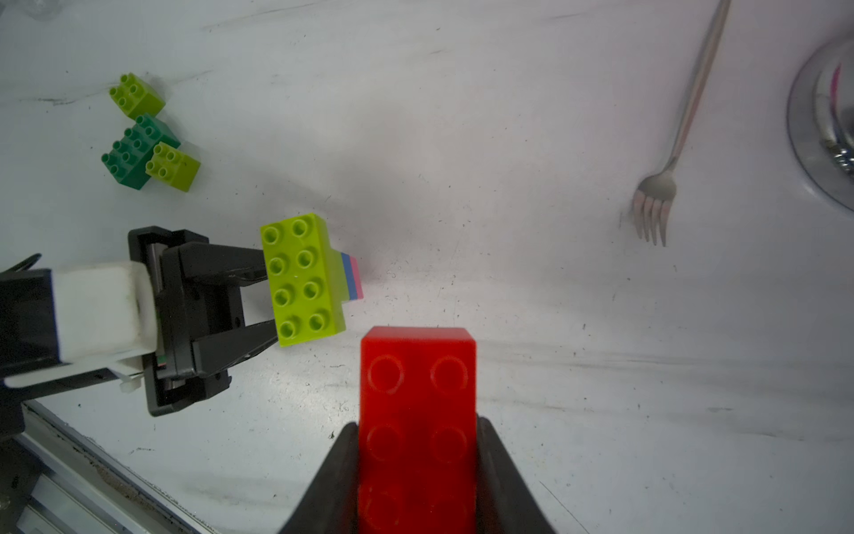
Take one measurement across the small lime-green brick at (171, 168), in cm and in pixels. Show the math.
Real span ≈ 3.2 cm
Edges: (164, 182), (180, 151)
Apparent span = sqrt((180 - 164)^2 + (182 - 151)^2) = 35 px
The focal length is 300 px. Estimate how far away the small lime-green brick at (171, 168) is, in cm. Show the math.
Depth = focal length * real span / apparent span = 300 * 3.2 / 35 = 27.4 cm
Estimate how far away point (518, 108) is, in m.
0.268
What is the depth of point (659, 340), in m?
0.234
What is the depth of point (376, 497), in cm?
7.9
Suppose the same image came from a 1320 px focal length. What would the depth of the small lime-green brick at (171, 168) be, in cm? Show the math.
Depth = focal length * real span / apparent span = 1320 * 3.2 / 35 = 120.7 cm
